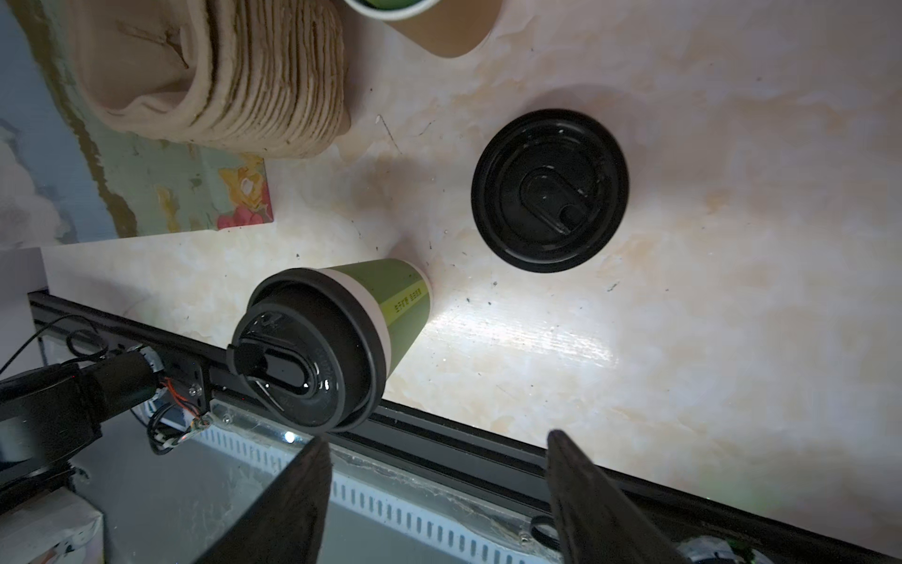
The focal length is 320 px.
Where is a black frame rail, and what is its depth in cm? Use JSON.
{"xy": [474, 461], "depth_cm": 28.3}
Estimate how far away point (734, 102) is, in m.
0.183
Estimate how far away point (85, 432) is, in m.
0.320
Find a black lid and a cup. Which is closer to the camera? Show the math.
Black lid: pixel (549, 179), depth ~ 20.7 cm
Cup: pixel (446, 26), depth ~ 17.4 cm
Depths: 17.4 < 20.7
Closer: cup
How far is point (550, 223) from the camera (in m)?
0.208
